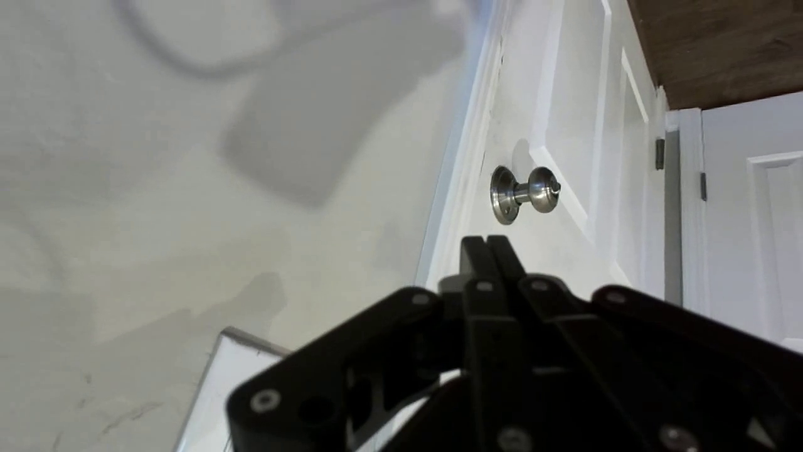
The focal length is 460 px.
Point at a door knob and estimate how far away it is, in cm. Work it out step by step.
Position in the image: (543, 189)
Opposite edges: (490, 195), (559, 195)
Apparent size = 559 - 490 = 69 px
Real size: about 7.8 cm
Distance from the camera = focal length * real size / apparent size = 460 * 7.8 / 69 = 52.0 cm
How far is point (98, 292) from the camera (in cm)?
20.5
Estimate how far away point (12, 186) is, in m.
0.18
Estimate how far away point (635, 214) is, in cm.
113.6
